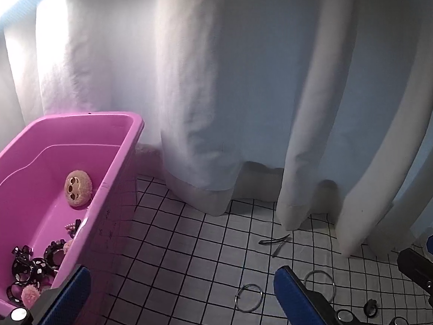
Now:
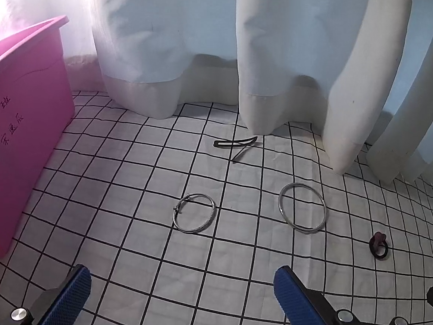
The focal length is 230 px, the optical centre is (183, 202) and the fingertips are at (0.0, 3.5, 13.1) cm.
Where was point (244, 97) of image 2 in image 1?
[284, 206]
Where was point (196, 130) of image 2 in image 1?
[244, 229]
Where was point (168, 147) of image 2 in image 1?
[225, 245]
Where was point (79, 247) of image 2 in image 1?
out of view
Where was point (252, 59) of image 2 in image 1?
[296, 183]
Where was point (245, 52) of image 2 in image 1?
[291, 176]
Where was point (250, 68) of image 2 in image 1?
[293, 188]
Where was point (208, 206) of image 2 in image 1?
[258, 293]
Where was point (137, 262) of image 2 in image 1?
out of view
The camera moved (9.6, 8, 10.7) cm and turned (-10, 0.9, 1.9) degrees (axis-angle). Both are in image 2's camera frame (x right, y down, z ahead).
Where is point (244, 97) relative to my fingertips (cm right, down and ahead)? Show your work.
Same point in image 1: (284, 206)
Lens distortion: too large to triangulate
Depth by eye ≈ 30.2 cm
Right of the camera ≈ 9.0 cm
Down from the camera ≈ -15.3 cm
Offset = (right, down, depth) − fingertips = (9.0, -15.3, 30.2) − (0.0, 3.5, 13.1) = (9.0, -18.8, 17.1) cm
Between the fingers? no
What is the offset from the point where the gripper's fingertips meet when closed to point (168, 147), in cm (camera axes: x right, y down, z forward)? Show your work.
Same point in image 1: (225, 245)
Lens distortion: small
With the camera's turn undone = (225, 245) rotated by (10, -0.9, -1.9) degrees = (221, 203)
Shift in y = 203 − 147 = 56 px
Pixels from centre = 203 − 202 = 1 px
Depth = (focal length × move down − pixels from centre × move ahead) / shift = (230 × 8 − 1 × 10.7) / 56 = (1840 − 10.7) / 56 = 1829.3 / 56 = 32.7 cm
Right of the camera ≈ -2.2 cm
Down from the camera ≈ -8.0 cm
Offset = (right, down, depth) − fingertips = (-2.2, -8.0, 32.7) − (0.0, 3.5, 13.1) = (-2.2, -11.5, 19.6) cm
Between the fingers? no
